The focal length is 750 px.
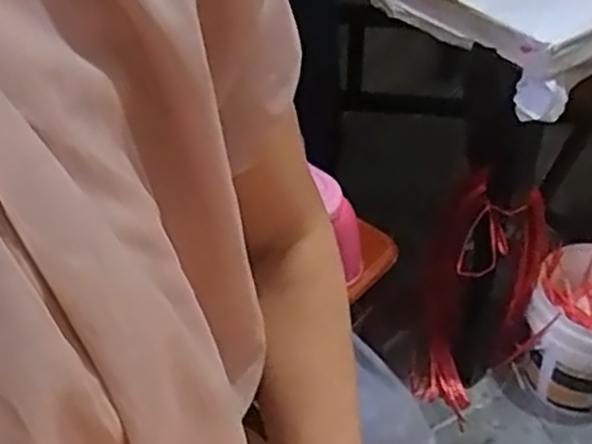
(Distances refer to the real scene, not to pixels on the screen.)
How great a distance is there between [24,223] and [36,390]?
47mm

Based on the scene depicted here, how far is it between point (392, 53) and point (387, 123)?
228mm

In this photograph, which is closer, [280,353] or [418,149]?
[280,353]

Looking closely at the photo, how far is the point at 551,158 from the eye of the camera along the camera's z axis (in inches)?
71.59

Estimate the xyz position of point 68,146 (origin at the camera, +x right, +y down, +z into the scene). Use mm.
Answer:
(-67, -22, 225)

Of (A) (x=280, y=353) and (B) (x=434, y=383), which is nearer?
(A) (x=280, y=353)

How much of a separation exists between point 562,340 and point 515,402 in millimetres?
227

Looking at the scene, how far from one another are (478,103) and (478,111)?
0.02 metres

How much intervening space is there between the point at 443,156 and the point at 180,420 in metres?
1.64

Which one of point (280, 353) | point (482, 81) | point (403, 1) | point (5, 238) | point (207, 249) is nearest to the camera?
point (5, 238)

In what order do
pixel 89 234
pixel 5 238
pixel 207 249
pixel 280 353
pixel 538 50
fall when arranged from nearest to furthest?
pixel 5 238, pixel 89 234, pixel 207 249, pixel 280 353, pixel 538 50

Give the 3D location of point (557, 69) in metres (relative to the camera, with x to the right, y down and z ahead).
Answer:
(0.365, -0.213, 1.027)

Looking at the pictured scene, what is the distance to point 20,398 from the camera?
21.1 cm

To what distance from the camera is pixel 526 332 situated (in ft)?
4.97

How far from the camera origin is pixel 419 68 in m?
1.95

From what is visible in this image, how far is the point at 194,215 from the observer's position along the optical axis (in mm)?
308

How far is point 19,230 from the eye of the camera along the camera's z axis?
0.20 m

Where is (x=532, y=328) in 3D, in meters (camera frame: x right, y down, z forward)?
(0.470, 0.211, 1.479)

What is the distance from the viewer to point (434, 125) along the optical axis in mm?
1856

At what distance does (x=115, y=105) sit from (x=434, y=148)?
1668 millimetres

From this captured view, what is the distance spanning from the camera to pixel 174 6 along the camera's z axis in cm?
24.3

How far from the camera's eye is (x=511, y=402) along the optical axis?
155.5 centimetres

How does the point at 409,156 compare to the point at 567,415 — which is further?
the point at 409,156
